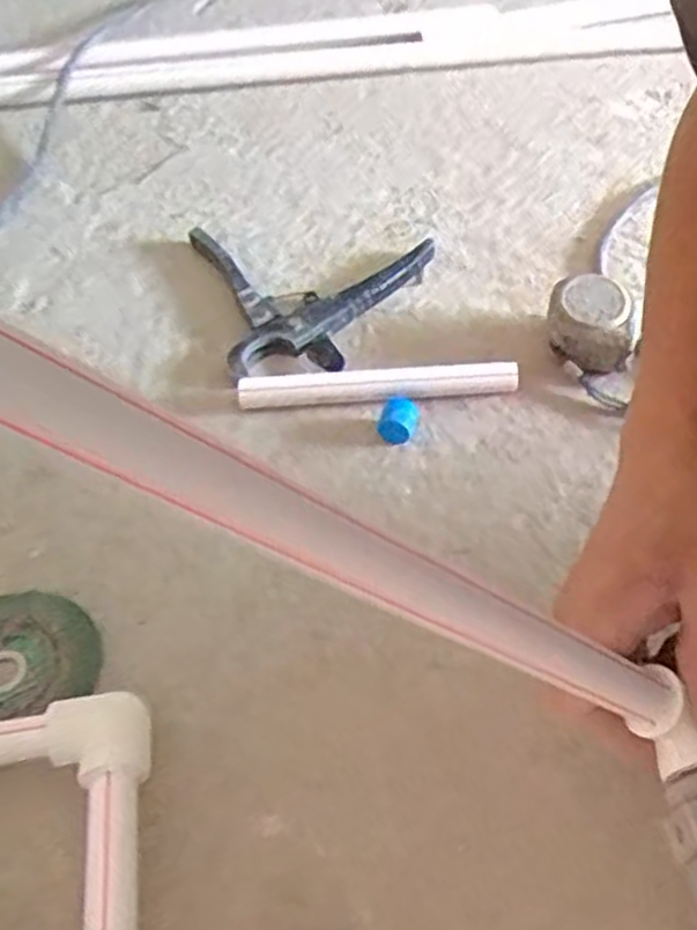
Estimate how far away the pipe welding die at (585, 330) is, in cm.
59.2
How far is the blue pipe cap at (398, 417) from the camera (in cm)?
54.5
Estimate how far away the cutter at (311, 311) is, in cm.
62.7
